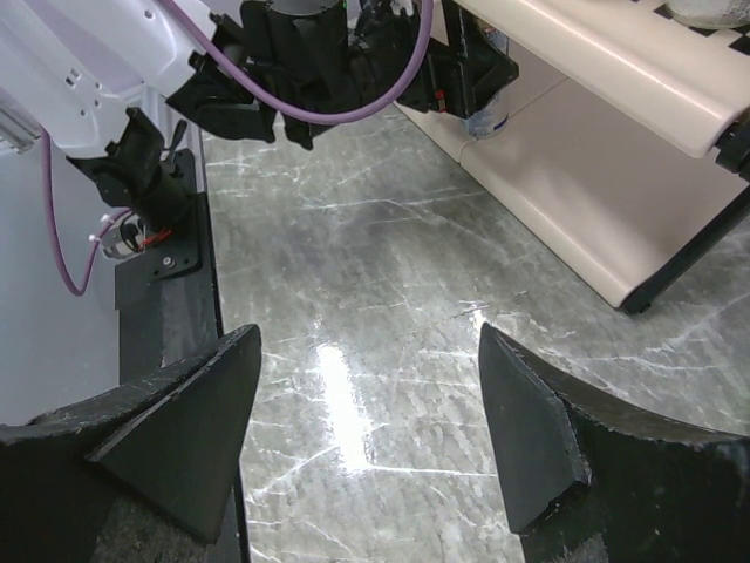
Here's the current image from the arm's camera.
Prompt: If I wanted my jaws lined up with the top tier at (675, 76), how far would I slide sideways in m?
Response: 0.158 m to the right

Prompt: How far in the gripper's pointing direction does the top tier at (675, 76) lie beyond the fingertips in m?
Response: 0.155 m

